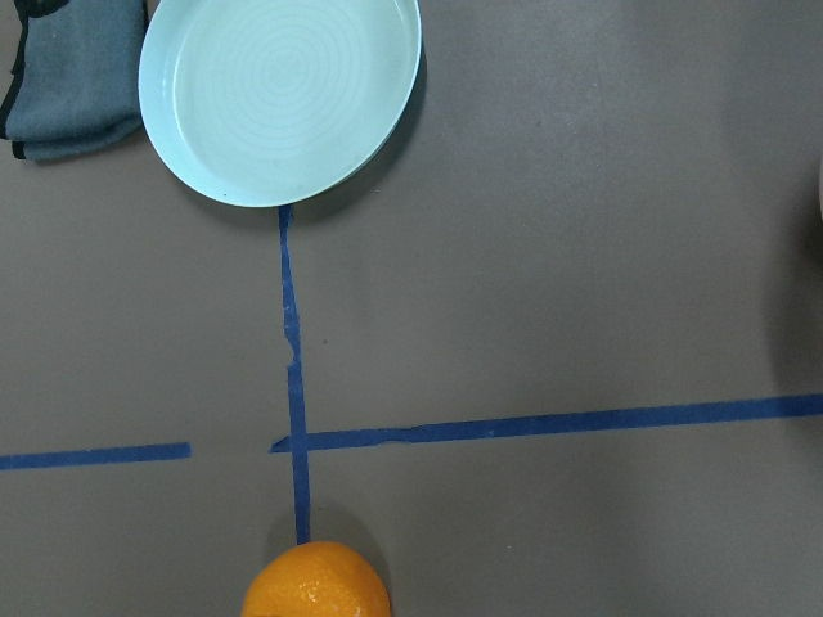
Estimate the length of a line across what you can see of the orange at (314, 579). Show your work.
Real size ~ 6.4 cm
Edges: (255, 579), (379, 579)
Size in the image = 379 - 255 = 124 px
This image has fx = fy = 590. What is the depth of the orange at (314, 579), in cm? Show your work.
Depth = focal length * real size / size in the image = 590 * 6.4 / 124 = 30.5 cm
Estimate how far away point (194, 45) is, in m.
0.391
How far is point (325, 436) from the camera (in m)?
0.345
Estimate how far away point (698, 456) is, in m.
0.297
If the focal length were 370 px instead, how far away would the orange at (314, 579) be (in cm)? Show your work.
Depth = focal length * real size / size in the image = 370 * 6.4 / 124 = 19.1 cm
